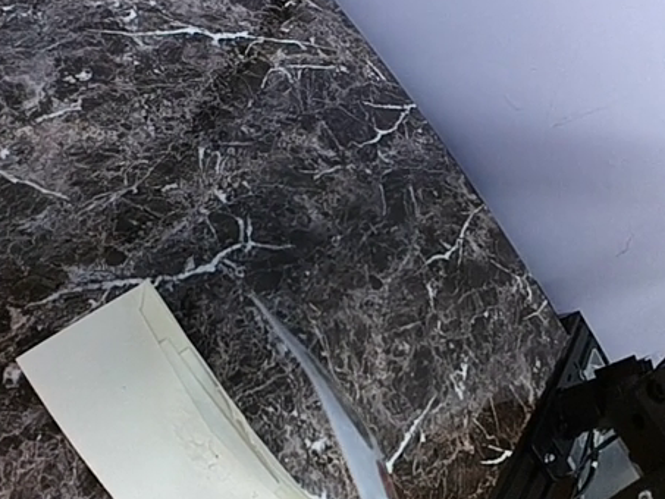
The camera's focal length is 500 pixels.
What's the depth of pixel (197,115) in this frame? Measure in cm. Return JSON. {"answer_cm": 44.4}
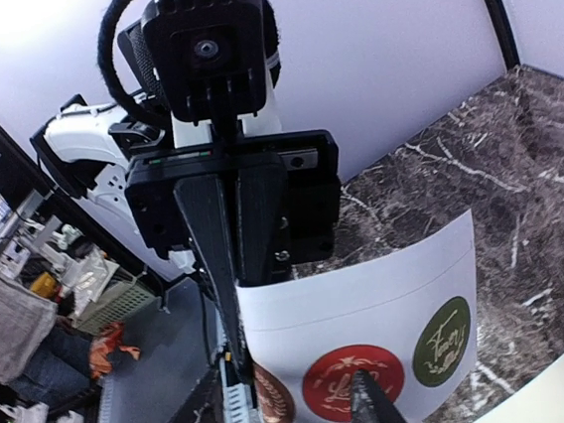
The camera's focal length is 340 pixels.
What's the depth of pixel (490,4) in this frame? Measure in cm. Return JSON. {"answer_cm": 55.8}
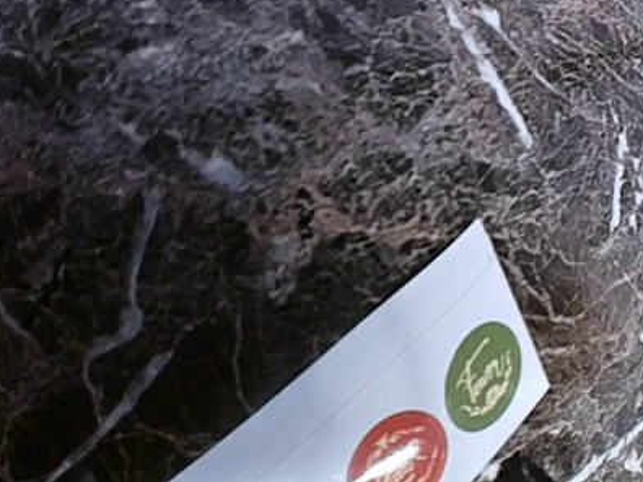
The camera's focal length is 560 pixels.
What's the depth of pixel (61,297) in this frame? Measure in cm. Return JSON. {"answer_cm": 10.3}
